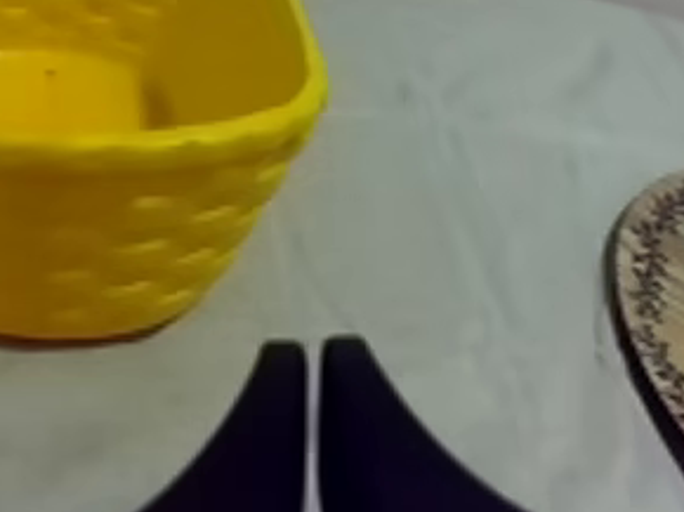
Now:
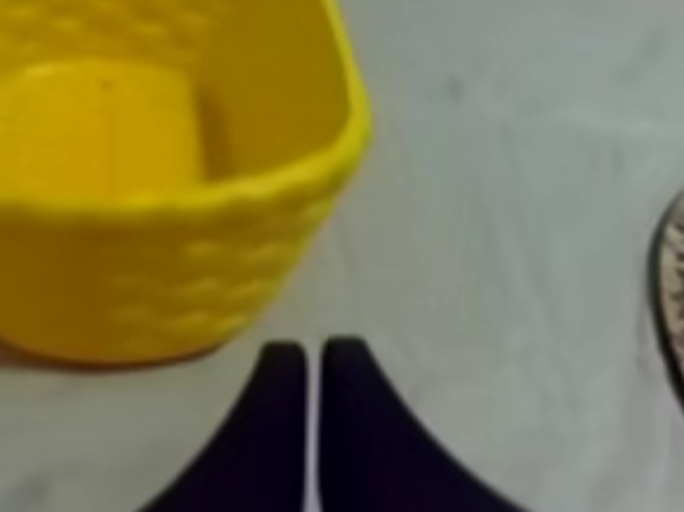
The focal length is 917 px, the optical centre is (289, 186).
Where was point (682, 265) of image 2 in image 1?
[639, 265]
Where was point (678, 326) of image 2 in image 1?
[637, 322]
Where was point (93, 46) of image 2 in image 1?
[39, 34]
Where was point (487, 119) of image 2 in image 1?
[436, 123]
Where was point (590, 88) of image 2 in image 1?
[540, 100]
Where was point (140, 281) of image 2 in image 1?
[84, 238]
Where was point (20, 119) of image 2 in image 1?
out of view
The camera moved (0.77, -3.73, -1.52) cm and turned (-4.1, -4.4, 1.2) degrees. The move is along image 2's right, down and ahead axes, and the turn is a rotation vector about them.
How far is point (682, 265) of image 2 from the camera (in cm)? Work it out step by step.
Same point in image 1: (639, 265)
Lens distortion: too large to triangulate
Depth by eye ≈ 46.4 cm
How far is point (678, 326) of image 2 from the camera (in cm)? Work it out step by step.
Same point in image 1: (637, 322)
Lens distortion: too large to triangulate
Depth by eye ≈ 43.1 cm
